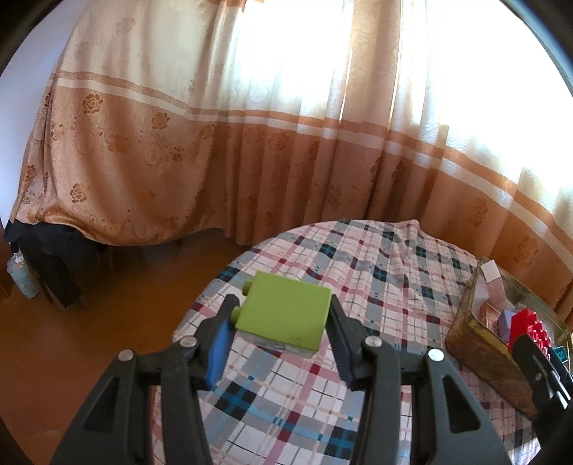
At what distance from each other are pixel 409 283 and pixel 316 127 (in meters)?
0.573

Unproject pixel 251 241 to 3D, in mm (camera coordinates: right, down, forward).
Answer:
(-151, -16, 1147)

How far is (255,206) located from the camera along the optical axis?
100.5 centimetres

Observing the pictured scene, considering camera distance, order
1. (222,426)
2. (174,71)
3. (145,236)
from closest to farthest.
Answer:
1. (222,426)
2. (174,71)
3. (145,236)

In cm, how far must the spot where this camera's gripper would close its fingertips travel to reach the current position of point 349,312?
11.3

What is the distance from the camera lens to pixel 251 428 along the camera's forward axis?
0.106 metres

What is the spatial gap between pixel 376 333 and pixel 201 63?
1174 millimetres

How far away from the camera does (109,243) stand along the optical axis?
28.33 inches

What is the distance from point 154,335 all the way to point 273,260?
79.5 cm

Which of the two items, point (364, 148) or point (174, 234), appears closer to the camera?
point (364, 148)

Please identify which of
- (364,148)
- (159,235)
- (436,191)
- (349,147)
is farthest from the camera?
(159,235)

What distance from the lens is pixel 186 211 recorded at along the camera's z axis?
1032 millimetres

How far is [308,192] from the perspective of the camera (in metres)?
0.744

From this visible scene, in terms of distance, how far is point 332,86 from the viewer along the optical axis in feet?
1.653

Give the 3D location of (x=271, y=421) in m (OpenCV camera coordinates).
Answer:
(-0.006, 0.120, 0.113)

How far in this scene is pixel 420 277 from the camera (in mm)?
275

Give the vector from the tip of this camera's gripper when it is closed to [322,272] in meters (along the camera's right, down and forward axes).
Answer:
(0.051, -0.002, 0.125)

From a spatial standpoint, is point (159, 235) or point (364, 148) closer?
point (364, 148)

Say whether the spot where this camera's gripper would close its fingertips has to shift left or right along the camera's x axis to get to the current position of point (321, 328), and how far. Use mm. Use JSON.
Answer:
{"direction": "right", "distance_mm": 18}

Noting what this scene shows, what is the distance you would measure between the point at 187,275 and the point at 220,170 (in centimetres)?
56.8

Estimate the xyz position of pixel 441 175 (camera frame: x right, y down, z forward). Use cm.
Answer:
(38.1, -16.5, 39.4)

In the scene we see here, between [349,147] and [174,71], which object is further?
[174,71]

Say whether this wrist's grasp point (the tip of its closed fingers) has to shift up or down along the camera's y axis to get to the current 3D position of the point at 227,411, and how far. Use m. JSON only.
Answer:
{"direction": "down", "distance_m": 0.077}

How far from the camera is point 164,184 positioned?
33.87 inches

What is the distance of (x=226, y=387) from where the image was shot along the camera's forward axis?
0.421ft

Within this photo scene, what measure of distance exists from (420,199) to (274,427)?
1.858 feet

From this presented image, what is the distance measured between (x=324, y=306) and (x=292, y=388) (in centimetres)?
9.2
